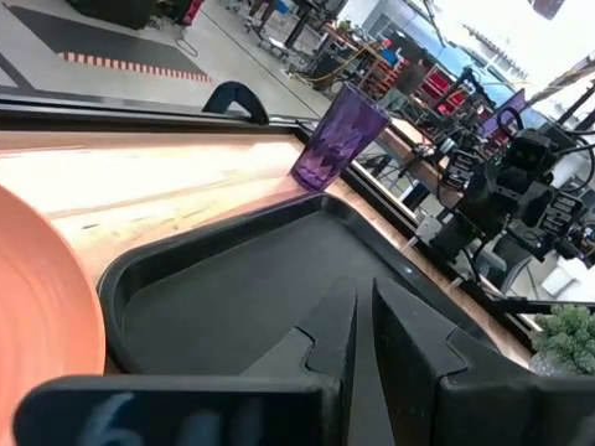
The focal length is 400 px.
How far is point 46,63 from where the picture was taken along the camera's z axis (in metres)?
2.097

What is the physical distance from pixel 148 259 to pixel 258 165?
315mm

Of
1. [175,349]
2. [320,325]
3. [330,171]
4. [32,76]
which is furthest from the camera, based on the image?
[32,76]

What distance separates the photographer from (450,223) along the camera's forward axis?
28.53 inches

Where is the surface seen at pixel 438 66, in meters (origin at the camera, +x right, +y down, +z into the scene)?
(1.434, -1.596, 3.980)

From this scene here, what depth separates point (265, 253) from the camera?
1.366ft

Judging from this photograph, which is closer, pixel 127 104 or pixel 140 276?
pixel 140 276

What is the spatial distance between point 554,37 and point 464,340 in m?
4.619

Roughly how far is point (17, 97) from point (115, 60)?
8.509 ft

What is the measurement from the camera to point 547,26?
11.848ft

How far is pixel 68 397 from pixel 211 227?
0.327m

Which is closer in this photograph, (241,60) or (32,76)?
(32,76)

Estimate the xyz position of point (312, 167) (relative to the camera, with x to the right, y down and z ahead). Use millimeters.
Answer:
(25, -85, 623)

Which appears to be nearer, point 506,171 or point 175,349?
point 175,349

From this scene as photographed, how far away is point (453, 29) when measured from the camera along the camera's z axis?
4035mm

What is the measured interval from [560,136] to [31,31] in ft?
8.602

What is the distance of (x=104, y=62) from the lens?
2.486 m

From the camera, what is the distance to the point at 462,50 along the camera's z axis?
400.2 cm

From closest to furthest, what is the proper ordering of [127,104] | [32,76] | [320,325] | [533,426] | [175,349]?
1. [533,426]
2. [320,325]
3. [175,349]
4. [127,104]
5. [32,76]

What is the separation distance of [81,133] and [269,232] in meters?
0.204

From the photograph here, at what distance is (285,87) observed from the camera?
4462 millimetres

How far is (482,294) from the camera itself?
2.311ft

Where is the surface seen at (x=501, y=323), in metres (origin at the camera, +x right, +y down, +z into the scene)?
(0.367, 0.182, 0.690)
